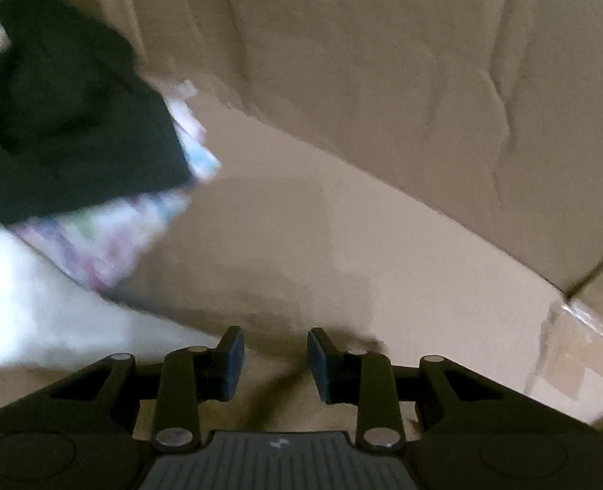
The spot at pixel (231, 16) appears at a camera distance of 0.20 m.
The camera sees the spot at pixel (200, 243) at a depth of 0.23 m.
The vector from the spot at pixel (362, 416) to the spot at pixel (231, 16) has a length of 0.25 m.
